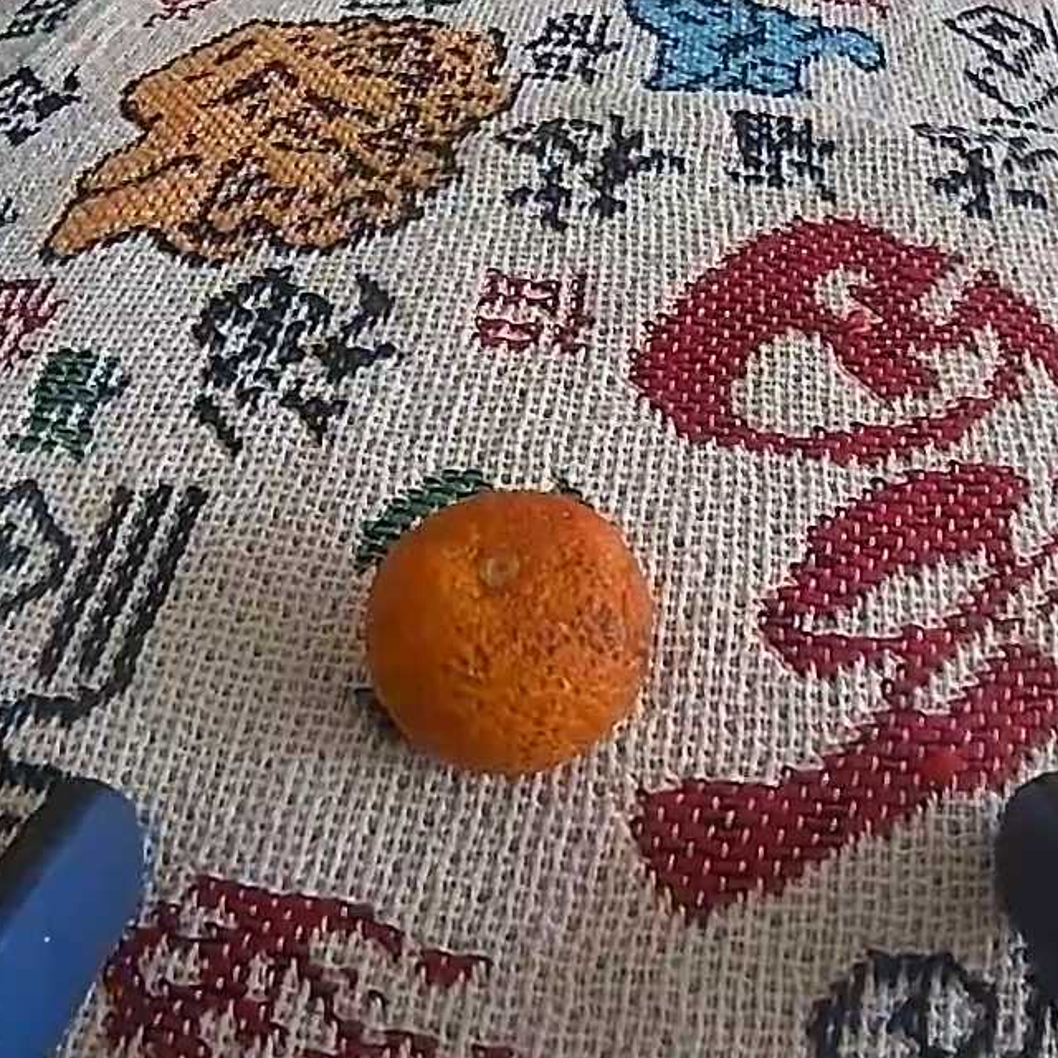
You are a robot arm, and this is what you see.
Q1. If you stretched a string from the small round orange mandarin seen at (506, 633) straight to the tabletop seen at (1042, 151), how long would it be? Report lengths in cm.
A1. ~15.2 cm

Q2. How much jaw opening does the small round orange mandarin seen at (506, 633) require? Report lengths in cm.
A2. ~3.1 cm

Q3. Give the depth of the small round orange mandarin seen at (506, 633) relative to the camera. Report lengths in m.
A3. ~0.103 m

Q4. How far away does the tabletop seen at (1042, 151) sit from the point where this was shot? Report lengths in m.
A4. ~0.180 m

